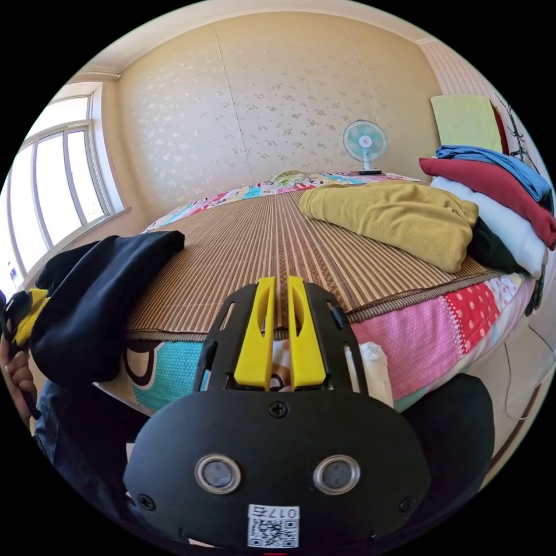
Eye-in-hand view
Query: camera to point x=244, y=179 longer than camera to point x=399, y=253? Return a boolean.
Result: true
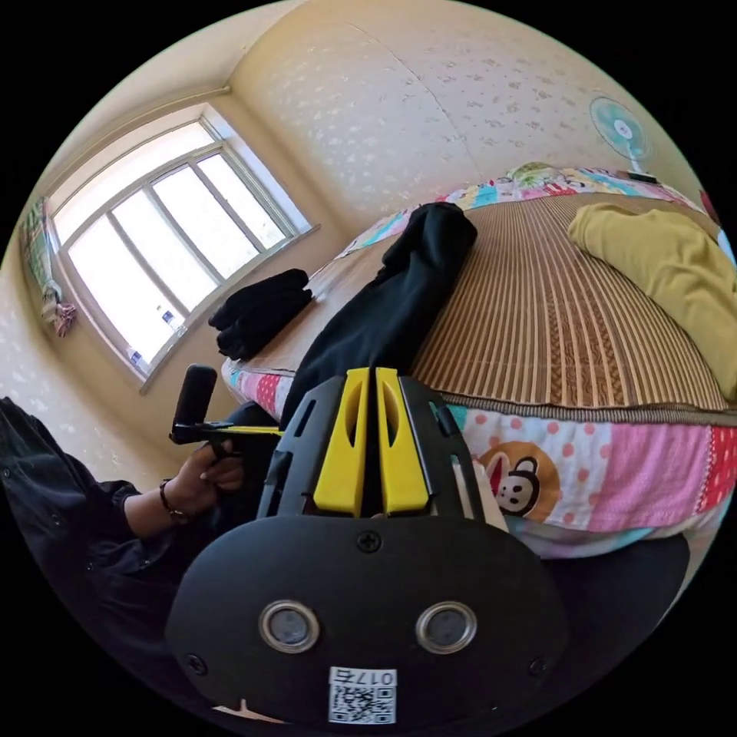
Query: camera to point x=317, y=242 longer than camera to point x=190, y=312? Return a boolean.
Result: true
